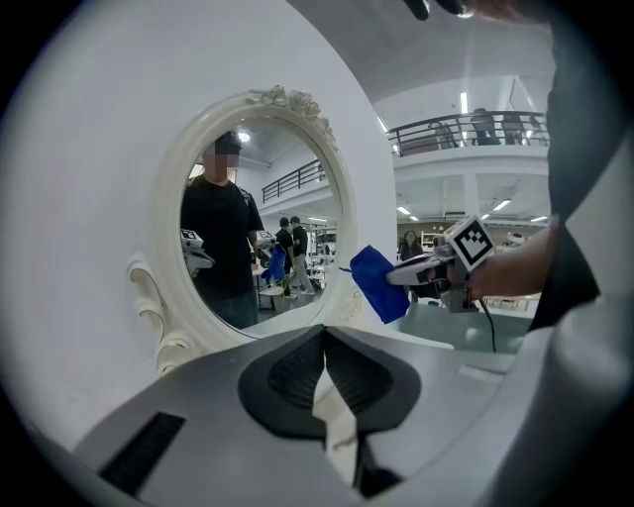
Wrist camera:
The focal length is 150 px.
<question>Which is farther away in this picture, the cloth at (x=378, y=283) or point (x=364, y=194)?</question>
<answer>Point (x=364, y=194) is more distant.</answer>
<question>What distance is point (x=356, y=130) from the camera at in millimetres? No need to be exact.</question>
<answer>Roughly 559 millimetres from the viewpoint.</answer>
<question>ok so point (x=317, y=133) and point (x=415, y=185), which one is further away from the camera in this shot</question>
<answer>Point (x=415, y=185) lies farther out.</answer>
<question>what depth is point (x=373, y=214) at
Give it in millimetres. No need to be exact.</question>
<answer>I'd estimate 697 millimetres.</answer>
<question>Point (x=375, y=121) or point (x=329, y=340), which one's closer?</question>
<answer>Point (x=329, y=340).</answer>
